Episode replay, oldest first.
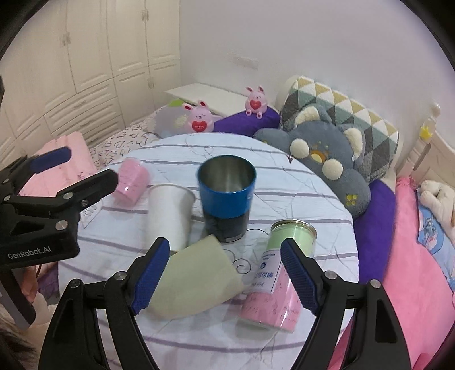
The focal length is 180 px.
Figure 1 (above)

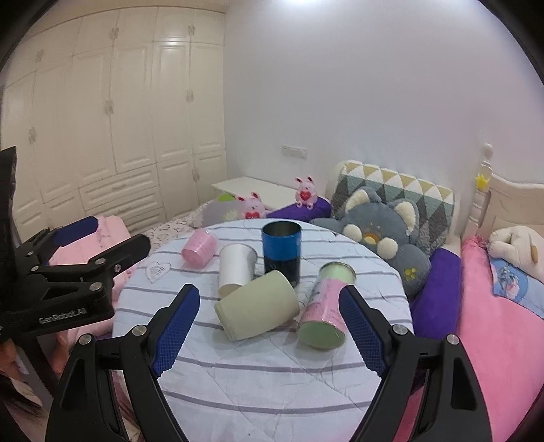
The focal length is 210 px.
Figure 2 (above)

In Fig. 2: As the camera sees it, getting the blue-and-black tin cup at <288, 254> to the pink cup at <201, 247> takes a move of 16.4cm to the left, 0.4cm up and 7.4cm forward.
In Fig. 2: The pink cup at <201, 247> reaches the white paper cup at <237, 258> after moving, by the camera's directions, 8.1cm to the right, 1.3cm down and 5.4cm back.
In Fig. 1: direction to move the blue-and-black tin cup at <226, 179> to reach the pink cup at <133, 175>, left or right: left
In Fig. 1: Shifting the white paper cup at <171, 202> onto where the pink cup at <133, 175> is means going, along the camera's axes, 8.3cm to the left, 4.1cm up and 4.6cm forward.
